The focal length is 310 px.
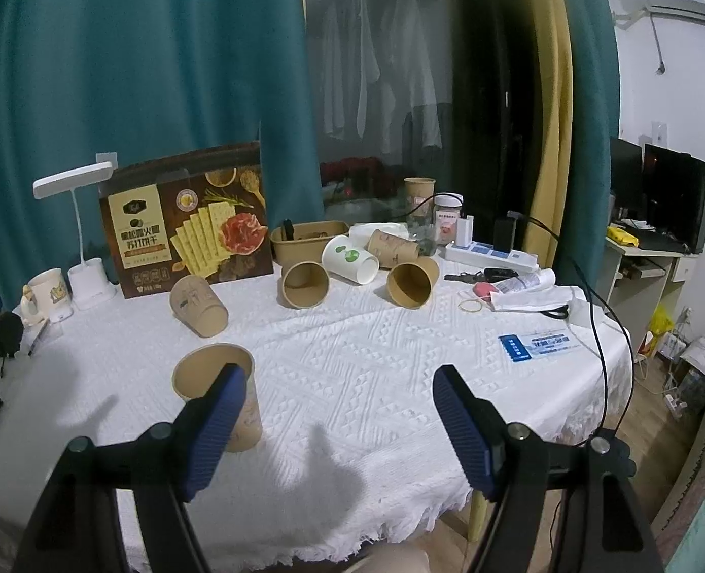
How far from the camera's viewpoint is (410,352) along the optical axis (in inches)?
14.86

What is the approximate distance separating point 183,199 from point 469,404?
0.56 m

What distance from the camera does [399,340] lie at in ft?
1.31

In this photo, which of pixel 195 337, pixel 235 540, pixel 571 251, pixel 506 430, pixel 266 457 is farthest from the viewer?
pixel 571 251

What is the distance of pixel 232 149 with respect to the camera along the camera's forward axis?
48.7 cm

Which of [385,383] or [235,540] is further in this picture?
[385,383]

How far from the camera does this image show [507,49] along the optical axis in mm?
781

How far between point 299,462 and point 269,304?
0.30m

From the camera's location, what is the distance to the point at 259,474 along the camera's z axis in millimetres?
229

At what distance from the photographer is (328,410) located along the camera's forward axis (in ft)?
0.98

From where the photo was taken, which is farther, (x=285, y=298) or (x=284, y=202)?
(x=284, y=202)

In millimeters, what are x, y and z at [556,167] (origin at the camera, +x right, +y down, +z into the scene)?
(655, -375, 781)

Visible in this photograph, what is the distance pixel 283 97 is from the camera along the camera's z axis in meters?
0.53

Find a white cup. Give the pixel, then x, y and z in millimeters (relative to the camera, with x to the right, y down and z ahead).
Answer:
(349, 260), at (-5, -44, 525)

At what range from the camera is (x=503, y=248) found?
0.58 m

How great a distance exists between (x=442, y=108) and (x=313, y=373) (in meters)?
1.30

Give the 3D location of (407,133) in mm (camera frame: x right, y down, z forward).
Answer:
(259, -702, 1294)

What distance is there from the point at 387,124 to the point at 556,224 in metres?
0.78

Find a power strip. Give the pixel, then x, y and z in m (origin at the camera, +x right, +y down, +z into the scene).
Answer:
[490, 256], at (0.269, -0.059, 0.564)
